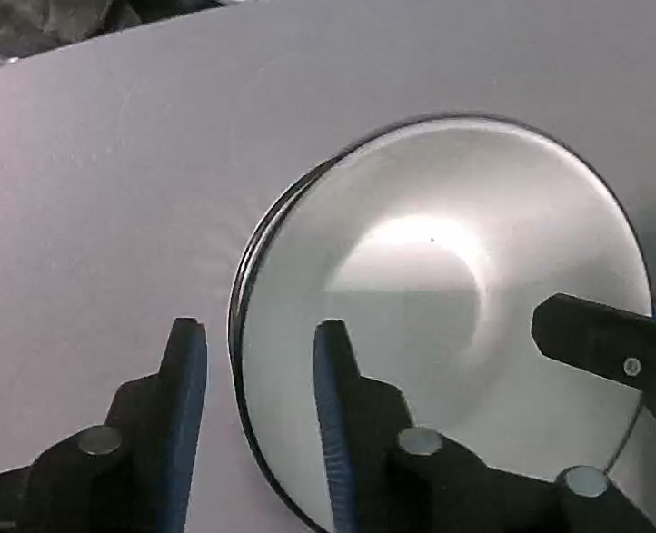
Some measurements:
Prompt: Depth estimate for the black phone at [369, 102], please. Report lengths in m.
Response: Not in frame

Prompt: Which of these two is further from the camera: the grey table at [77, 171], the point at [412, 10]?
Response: The point at [412, 10]

